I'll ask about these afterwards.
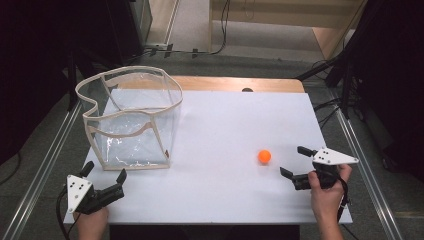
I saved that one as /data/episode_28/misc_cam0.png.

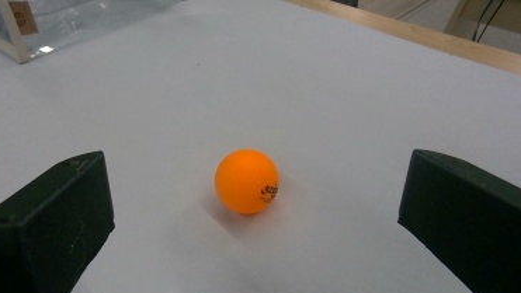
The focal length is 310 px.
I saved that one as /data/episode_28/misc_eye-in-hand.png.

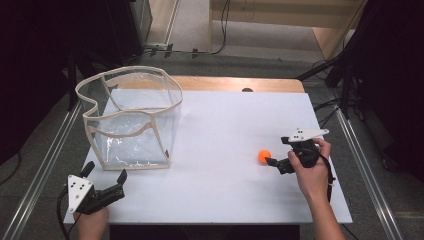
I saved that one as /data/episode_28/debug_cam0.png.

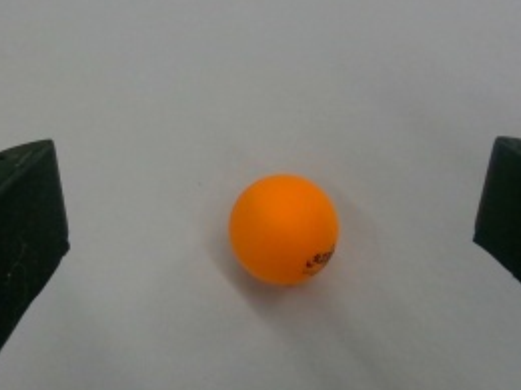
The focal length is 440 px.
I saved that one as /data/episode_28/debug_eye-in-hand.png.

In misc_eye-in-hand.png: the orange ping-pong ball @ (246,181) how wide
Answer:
Approximately 3.8 cm
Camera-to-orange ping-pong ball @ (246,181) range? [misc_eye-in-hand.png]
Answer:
Approximately 17.7 cm
